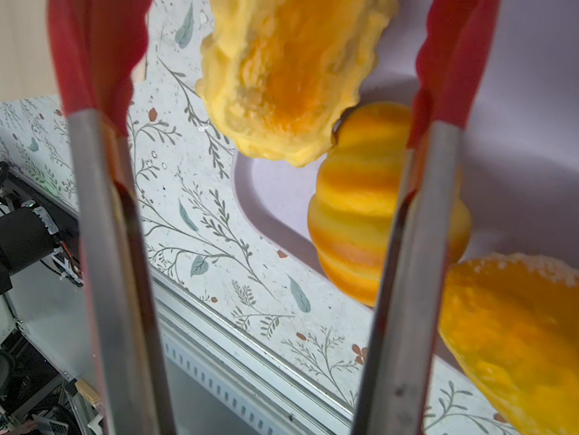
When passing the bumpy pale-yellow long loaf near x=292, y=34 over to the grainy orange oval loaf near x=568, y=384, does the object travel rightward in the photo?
yes
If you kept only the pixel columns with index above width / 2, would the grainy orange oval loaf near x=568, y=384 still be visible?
yes
